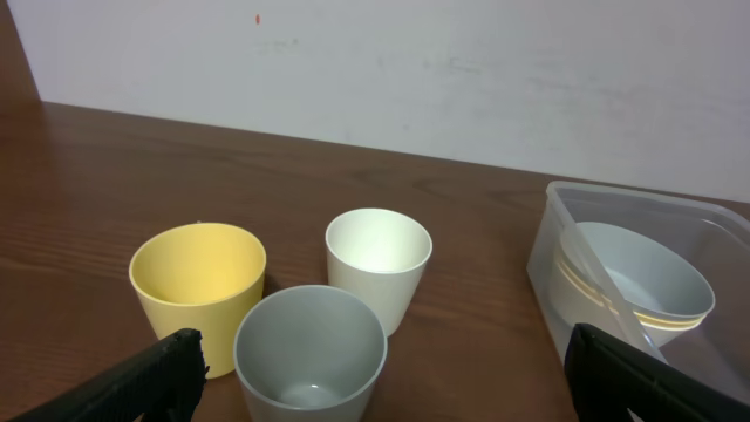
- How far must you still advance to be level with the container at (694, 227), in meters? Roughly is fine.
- Estimated 0.24 m.
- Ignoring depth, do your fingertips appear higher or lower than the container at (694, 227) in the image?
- In the image, the fingertips appear lower than the container at (694, 227).
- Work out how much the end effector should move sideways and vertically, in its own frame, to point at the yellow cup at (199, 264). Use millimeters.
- Go 127 mm to the left and 80 mm down.
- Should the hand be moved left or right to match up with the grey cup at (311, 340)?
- Left, judging by the image.
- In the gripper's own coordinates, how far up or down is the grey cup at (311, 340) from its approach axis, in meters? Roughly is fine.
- The gripper's vertical error to the grey cup at (311, 340), expressed in its own frame, is 0.11 m down.
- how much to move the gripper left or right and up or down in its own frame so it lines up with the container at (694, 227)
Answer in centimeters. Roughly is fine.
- The sideways and vertical offset from the gripper's axis to the container at (694, 227) is 30 cm to the right and 10 cm down.
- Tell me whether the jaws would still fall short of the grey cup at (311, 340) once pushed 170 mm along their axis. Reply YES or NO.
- NO
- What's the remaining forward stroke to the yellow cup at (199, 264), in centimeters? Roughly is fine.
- 15 cm ahead.
